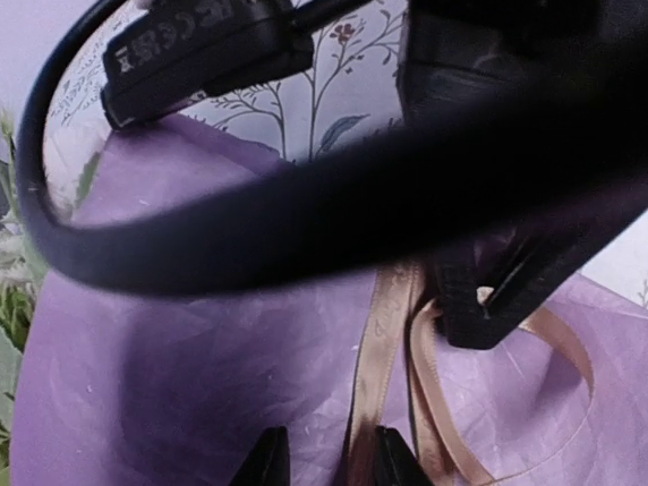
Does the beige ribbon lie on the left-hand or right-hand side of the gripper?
right
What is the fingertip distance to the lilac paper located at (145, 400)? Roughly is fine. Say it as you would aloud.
two inches
